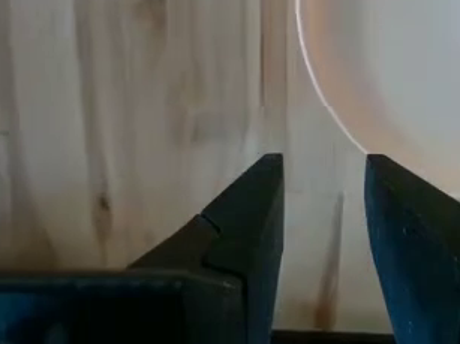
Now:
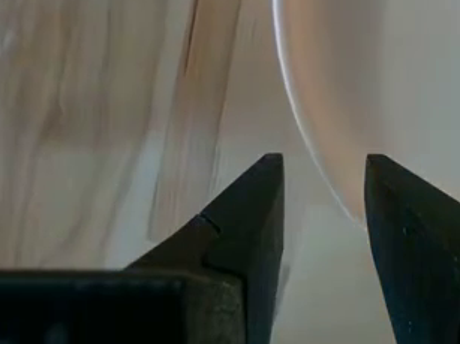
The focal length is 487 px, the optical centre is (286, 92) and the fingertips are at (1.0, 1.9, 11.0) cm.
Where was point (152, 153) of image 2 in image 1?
[251, 140]
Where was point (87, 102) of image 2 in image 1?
[213, 115]
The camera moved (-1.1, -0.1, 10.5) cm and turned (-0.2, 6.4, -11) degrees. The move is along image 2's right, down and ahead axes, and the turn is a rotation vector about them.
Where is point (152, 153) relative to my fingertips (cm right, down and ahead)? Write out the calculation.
In image 1: (251, 140)
Lens distortion: small
Corrected for the turn = (251, 140) rotated by (0.2, -6.4, 11) degrees = (187, 126)
Disparity in x = 187 − 152 = 35 px
Pixels from centre = 187 − 286 = -99 px
Depth = (focal length × move right − pixels from centre × move ahead) / disparity = (487 × (-1.1) − (-99) × 10.5) / 35 = (-535.7 − (-1039.5)) / 35 = 503.8 / 35 = 14.4 cm
Right of the camera = (x − centre x) × depth / focal length = (152 − 286) × 14.4 / 487 = -4.0 cm
Down from the camera = (y − centre y) × depth / focal length = (153 − 92) × 14.4 / 487 = 1.8 cm
Offset = (right, down, depth) − fingertips = (-4.0, 1.8, 14.4) − (1.0, 1.9, 11.0) = (-5.0, -0.1, 3.4) cm
Would the fingertips close on that exact spot? no
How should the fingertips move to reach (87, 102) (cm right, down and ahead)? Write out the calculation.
In image 1: (213, 115)
Lens distortion: small
Corrected for the turn = (213, 115) rotated by (0.2, -6.4, 11) degrees = (154, 94)
Disparity in x = 154 − 87 = 67 px
Pixels from centre = 154 − 286 = -132 px
Depth = (focal length × move right − pixels from centre × move ahead) / disparity = (487 × (-1.1) − (-132) × 10.5) / 67 = (-535.7 − (-1386)) / 67 = 850.3 / 67 = 12.7 cm
Right of the camera = (x − centre x) × depth / focal length = (87 − 286) × 12.7 / 487 = -5.2 cm
Down from the camera = (y − centre y) × depth / focal length = (102 − 92) × 12.7 / 487 = 0.3 cm
Offset = (right, down, depth) − fingertips = (-5.2, 0.3, 12.7) − (1.0, 1.9, 11.0) = (-6.2, -1.6, 1.7) cm
Would the fingertips close on that exact spot? no
